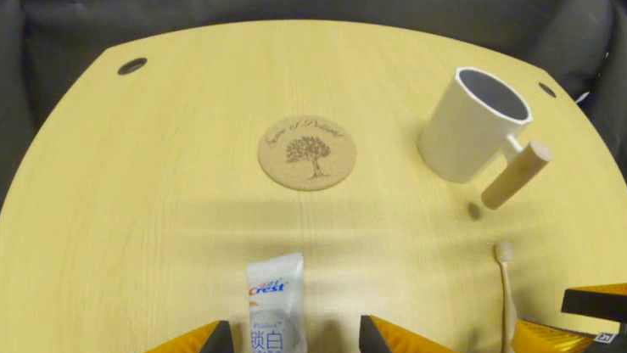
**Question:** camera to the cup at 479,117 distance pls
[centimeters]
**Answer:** 17.1 cm.

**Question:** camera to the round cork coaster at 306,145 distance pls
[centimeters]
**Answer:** 26.9 cm.

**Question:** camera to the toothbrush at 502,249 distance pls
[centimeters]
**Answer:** 20.6 cm.

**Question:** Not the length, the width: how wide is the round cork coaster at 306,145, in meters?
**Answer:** 0.097 m.

